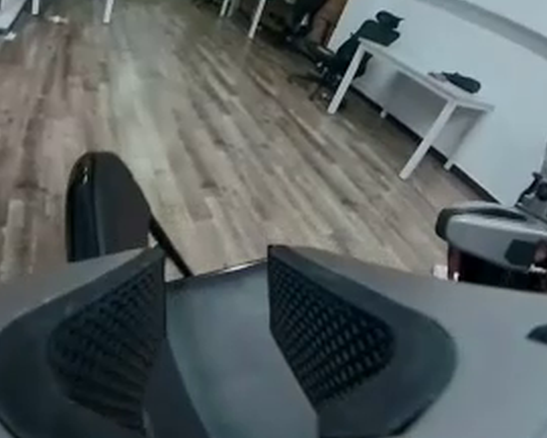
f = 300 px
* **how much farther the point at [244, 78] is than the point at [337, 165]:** 0.49 m.
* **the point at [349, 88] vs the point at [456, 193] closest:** The point at [456, 193].
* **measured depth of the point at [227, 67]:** 2.63 m.
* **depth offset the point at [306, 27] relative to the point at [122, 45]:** 1.51 m.
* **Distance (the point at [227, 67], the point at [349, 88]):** 1.70 m.
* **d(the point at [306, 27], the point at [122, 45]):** 2.62 m.
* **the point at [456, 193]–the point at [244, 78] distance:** 2.15 m.
